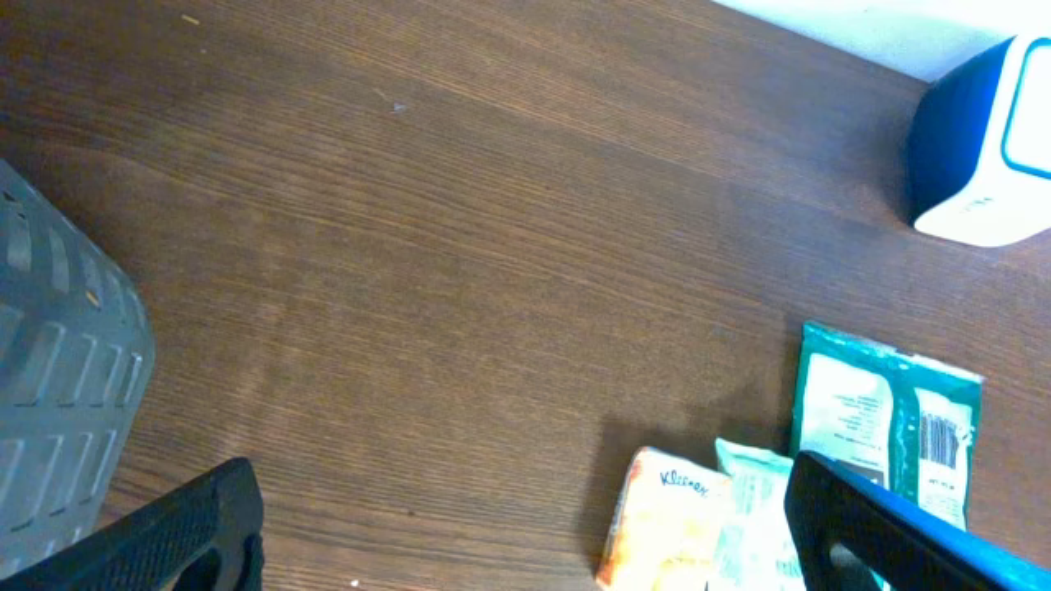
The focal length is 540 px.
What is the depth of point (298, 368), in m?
0.28
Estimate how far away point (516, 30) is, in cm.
36.0
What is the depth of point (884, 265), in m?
0.39
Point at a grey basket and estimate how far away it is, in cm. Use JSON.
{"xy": [78, 353], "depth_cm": 18.8}
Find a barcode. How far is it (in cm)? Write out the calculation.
Location: (940, 444)
Edge pixels: (936, 461), (942, 417)
Apparent span = √((942 − 936)² + (461 − 417)²) = 44 px
True span ≈ 2.9 cm
Distance from the camera = focal length × true span ÷ apparent span = 540 × 2.9 ÷ 44 = 35.6 cm
